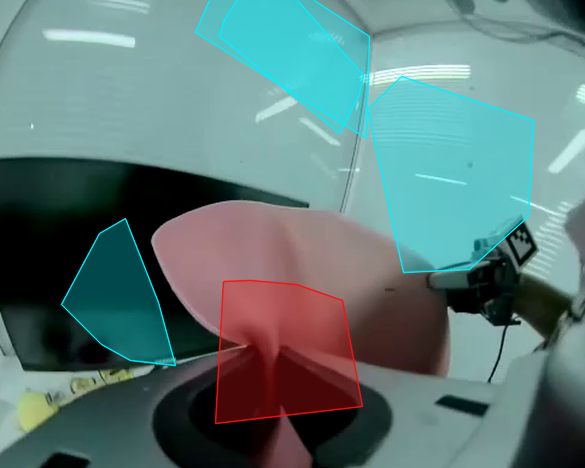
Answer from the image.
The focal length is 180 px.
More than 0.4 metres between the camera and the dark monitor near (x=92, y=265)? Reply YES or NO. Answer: NO
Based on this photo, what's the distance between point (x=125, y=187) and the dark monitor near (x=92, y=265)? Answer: 0.126 metres
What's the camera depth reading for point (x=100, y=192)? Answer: 0.166 metres
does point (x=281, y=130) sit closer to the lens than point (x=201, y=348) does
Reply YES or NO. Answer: NO
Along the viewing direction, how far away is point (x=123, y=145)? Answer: 0.273 metres
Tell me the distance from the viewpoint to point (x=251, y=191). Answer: 0.333 metres
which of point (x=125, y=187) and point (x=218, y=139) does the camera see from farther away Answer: point (x=218, y=139)
